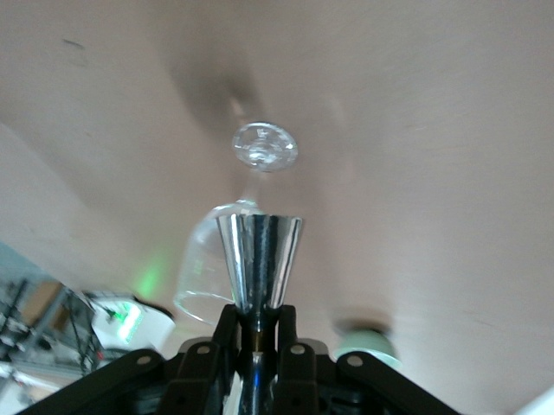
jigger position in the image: <258, 258>
